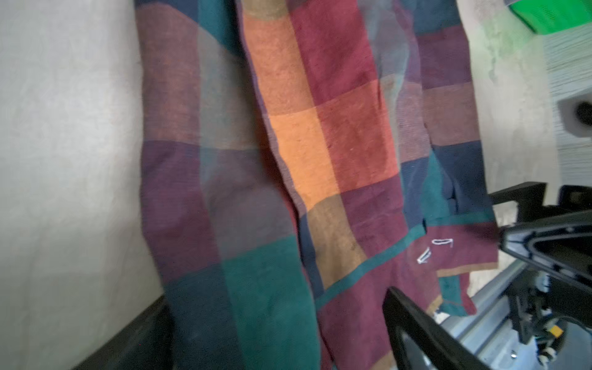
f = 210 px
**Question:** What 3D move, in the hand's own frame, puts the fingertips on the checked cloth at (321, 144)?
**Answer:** right: 2.3 cm; up: 5.1 cm; forward: 5.4 cm

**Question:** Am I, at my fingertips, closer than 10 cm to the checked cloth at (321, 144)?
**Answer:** yes

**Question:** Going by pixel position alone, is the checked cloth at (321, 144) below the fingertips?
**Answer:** no

